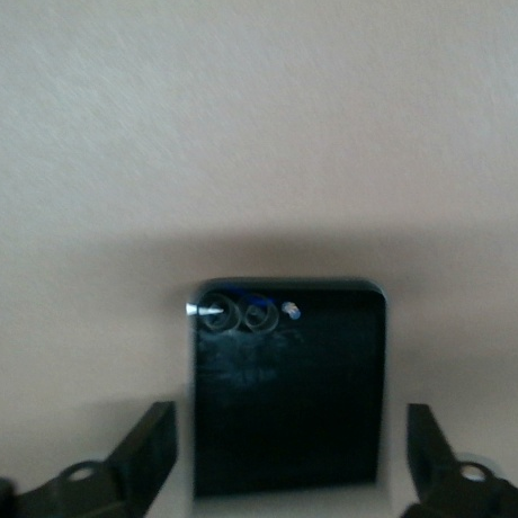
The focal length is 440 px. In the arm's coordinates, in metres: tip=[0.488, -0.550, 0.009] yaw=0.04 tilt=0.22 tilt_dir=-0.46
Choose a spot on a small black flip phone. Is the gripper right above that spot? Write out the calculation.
Small black flip phone: at (288, 389)
Spot straight below the gripper: (291, 417)
Gap right in the image ≈ -0.001 m
Gap up in the image ≈ 0.016 m
Image right, in the arm's axes = (cos(yaw), sin(yaw)) = (cos(0.04), sin(0.04)) = (0.999, 0.040)
Image up, in the arm's axes = (-sin(yaw), cos(yaw)) = (-0.040, 0.999)
Move = gap right × image right + gap up × image up = -0.001 × (0.999, 0.040) + 0.016 × (-0.040, 0.999) = (-0.002, 0.016) m
Goal = tip + move = (0.488, -0.550) + (-0.002, 0.016) = (0.486, -0.534) m
Length of the move = √((-0.002)² + 0.016²) = 0.016 m
Lined up (within 0.02 m)? 0.016 < 0.02, so yes
